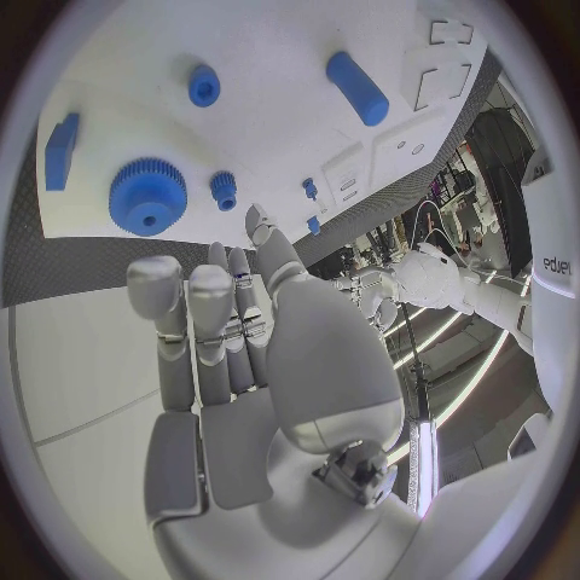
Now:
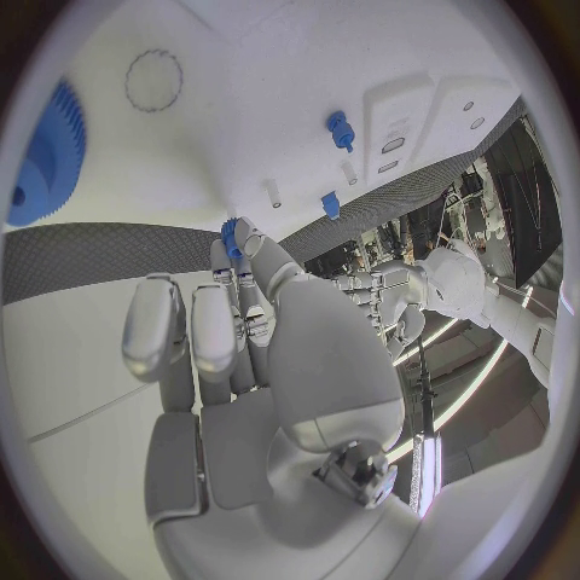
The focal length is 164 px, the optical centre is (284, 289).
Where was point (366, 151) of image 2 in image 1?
[331, 192]
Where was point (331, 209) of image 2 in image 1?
[314, 228]
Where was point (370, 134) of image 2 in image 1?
[329, 184]
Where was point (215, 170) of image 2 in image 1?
[242, 215]
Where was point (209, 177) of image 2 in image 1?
[238, 218]
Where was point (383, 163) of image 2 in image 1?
[345, 195]
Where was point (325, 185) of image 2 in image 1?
[308, 213]
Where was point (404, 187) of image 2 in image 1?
[375, 202]
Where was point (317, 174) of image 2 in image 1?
[300, 209]
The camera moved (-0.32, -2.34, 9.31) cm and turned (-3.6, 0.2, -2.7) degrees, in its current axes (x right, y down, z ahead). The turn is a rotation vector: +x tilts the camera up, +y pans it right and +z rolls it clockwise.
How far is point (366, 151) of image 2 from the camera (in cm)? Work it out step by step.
Match in image 1: (331, 192)
Lens distortion: too large to triangulate
Depth ≈ 11.8 cm
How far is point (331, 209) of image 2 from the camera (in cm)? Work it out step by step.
Match in image 1: (314, 228)
Lens distortion: too large to triangulate
Depth ≈ 19.0 cm
